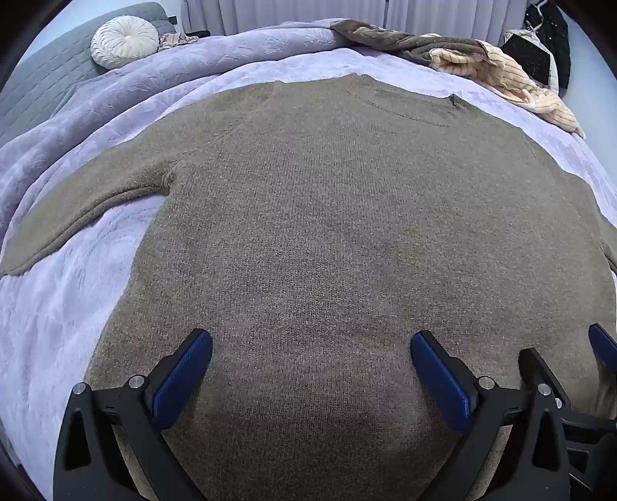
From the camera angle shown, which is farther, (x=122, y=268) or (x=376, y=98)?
(x=376, y=98)

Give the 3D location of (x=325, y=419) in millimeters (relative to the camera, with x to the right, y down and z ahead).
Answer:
(6, 61, 78)

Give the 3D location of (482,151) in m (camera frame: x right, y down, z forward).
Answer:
(0.167, -0.108, 0.166)

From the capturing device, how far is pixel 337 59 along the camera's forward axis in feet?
1.000

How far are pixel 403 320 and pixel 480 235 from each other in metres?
0.080

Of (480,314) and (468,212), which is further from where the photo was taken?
(468,212)

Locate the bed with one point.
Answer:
(58, 308)

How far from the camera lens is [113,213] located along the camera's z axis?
0.430ft

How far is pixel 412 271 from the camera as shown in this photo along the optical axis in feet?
0.354

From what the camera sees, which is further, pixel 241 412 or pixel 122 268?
pixel 122 268

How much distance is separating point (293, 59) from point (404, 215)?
1.282ft

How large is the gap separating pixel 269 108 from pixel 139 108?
23.6cm

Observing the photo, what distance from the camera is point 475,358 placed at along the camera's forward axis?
0.271 ft

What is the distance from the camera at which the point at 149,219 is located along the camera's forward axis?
131 millimetres

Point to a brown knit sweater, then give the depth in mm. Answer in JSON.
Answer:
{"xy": [347, 231], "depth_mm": 122}

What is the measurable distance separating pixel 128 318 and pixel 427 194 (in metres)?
0.188

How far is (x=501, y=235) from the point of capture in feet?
0.386

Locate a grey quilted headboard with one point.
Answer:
(39, 84)

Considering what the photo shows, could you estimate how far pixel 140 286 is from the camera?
0.341 ft

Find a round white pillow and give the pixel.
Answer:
[124, 42]

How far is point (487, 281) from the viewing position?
0.102m
